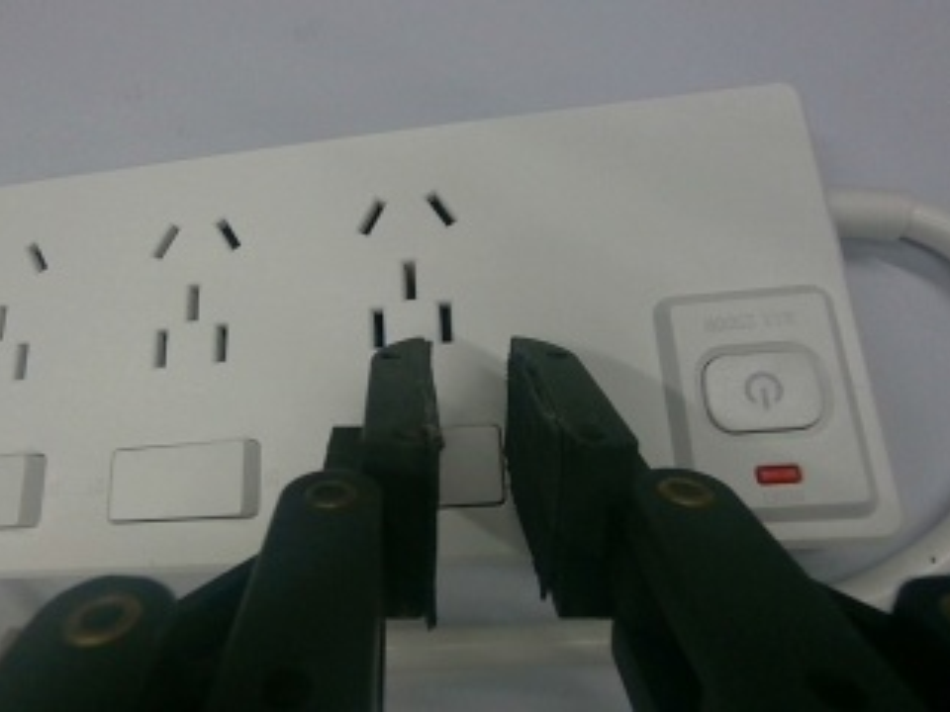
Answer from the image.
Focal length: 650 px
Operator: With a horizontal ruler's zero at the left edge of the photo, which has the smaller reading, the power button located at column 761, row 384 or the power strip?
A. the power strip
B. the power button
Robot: A
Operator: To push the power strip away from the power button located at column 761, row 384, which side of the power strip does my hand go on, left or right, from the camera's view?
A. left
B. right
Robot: B
